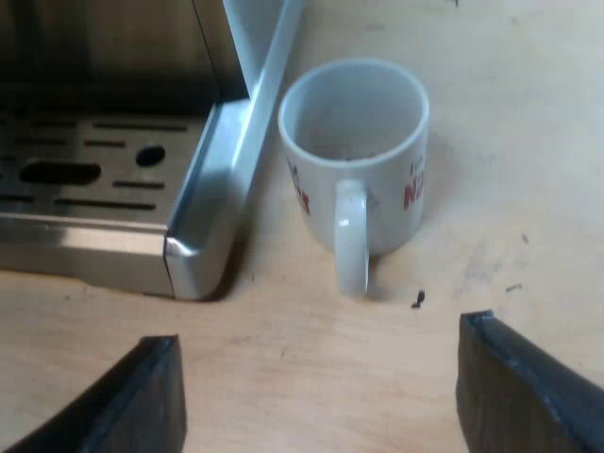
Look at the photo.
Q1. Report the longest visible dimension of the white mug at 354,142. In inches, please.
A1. 5.3

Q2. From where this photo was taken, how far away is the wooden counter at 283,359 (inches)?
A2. 13.4

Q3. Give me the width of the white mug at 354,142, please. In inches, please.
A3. 3.1

